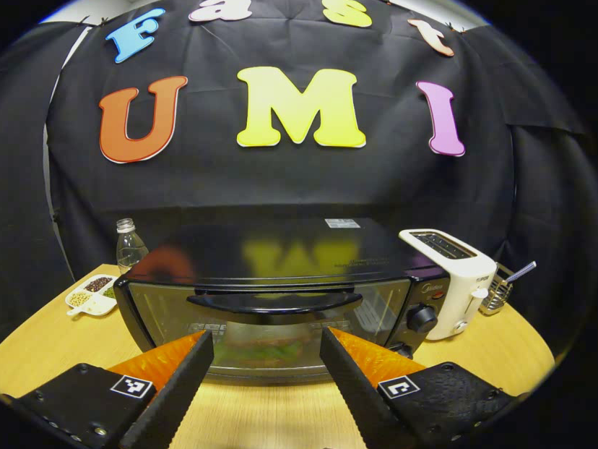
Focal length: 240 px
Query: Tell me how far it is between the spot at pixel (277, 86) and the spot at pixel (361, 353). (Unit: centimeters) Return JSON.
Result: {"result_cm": 63.2}
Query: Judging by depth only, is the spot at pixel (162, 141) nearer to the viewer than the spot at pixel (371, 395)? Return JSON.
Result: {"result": false}
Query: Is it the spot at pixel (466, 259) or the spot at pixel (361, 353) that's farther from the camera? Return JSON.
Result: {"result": "spot at pixel (466, 259)"}
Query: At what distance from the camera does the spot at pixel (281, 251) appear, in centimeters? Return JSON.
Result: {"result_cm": 22.5}
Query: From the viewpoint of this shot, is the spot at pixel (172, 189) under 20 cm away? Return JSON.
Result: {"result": false}
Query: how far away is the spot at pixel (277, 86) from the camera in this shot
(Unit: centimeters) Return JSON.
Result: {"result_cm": 49.9}
